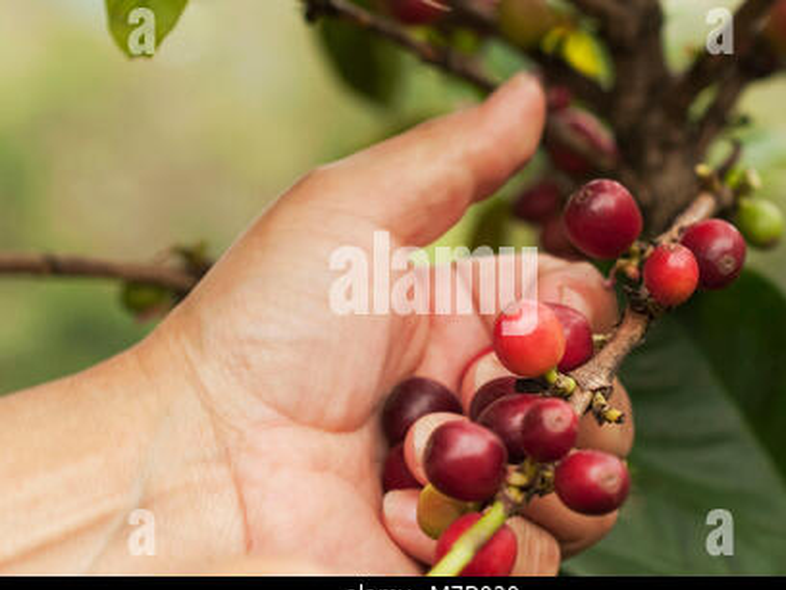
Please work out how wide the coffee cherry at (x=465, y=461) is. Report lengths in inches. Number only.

0.6

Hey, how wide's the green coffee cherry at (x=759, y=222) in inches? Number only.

0.4

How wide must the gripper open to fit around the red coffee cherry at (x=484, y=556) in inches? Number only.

0.5

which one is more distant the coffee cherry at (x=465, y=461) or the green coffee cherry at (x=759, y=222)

green coffee cherry

